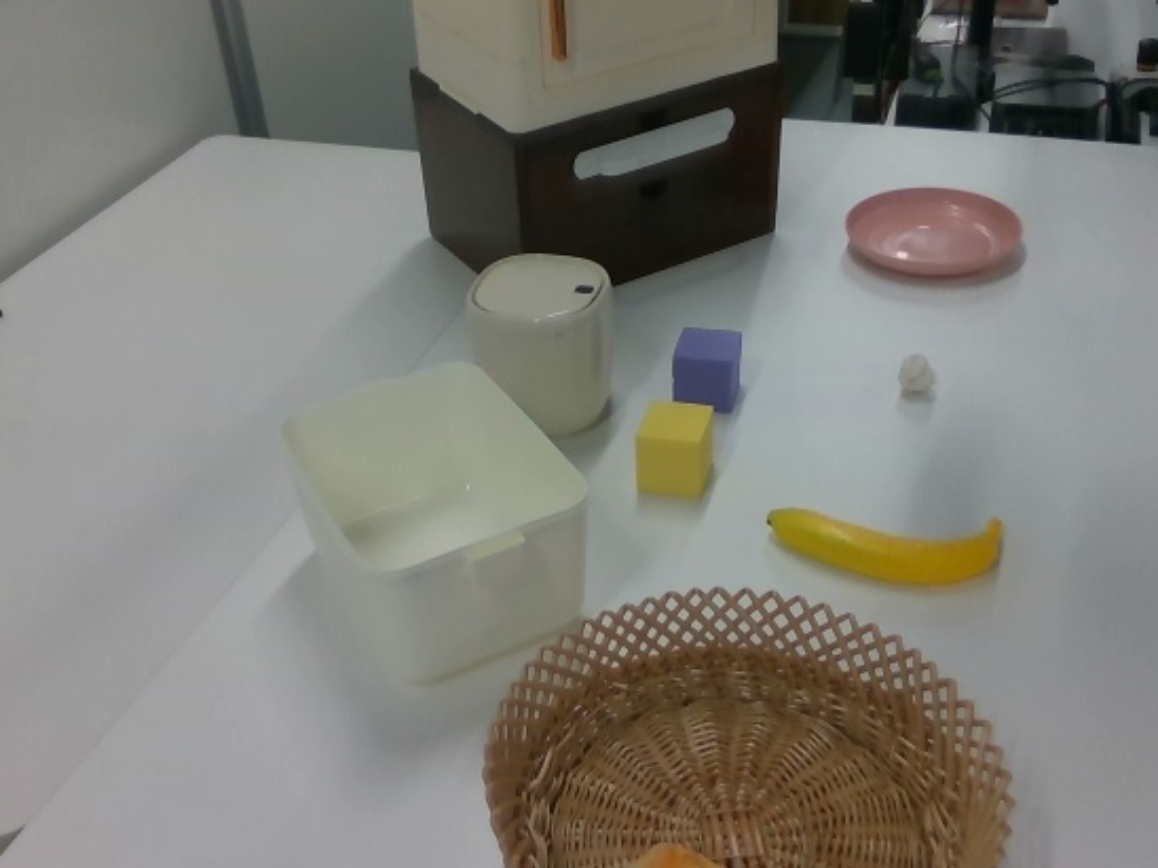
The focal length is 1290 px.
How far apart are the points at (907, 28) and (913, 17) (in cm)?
1.9
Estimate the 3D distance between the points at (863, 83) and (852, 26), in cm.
5.2
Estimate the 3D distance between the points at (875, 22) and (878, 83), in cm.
5.9
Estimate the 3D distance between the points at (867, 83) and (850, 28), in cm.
5.1
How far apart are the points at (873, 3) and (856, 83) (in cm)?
6.8
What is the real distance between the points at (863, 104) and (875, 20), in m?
0.075
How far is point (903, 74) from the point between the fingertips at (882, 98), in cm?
4.4
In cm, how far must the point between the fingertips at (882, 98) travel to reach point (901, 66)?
4.5
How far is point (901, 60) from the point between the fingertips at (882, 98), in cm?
4.6
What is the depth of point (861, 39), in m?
0.986
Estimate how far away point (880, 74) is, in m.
1.011
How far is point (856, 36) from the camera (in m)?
0.986
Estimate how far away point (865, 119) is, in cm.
103.9
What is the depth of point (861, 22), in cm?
98.0
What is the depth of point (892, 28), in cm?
100.8
